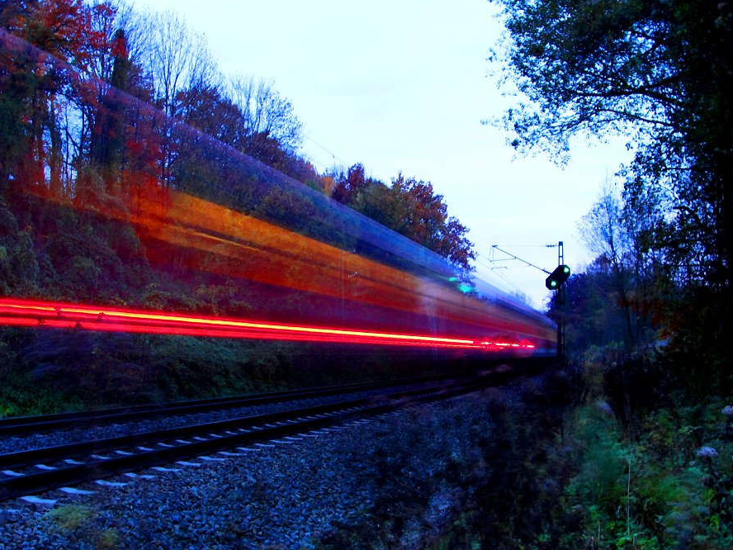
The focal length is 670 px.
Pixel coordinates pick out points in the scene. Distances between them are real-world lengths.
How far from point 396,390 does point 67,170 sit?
53.4 feet

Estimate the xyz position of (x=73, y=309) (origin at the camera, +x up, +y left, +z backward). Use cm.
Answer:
(-88, 757, -1719)

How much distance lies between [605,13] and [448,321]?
59.0 feet

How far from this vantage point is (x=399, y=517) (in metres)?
6.77

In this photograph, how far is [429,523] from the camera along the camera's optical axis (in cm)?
664

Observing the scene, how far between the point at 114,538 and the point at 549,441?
5.94 m

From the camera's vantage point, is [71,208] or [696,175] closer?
[696,175]

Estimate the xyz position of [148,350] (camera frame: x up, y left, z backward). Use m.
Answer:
(-2.00, 5.79, -17.70)

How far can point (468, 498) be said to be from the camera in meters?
6.96

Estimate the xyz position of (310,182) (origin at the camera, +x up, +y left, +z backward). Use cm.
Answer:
(553, 332, -3974)

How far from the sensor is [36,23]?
23233mm

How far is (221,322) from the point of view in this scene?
21343 mm

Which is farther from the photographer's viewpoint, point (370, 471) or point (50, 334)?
point (50, 334)

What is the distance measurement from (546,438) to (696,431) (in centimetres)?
202

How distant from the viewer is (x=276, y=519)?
21.9 ft

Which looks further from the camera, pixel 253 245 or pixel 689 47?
pixel 253 245

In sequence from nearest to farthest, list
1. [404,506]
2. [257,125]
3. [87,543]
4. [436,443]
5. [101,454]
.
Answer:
[87,543] → [404,506] → [101,454] → [436,443] → [257,125]

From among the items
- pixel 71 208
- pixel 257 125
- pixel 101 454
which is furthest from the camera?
pixel 257 125

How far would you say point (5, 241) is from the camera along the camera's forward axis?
19.3m

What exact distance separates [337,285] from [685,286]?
1411cm

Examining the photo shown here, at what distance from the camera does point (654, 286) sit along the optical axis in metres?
16.3

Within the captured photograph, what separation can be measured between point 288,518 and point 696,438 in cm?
556

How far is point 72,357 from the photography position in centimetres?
1562
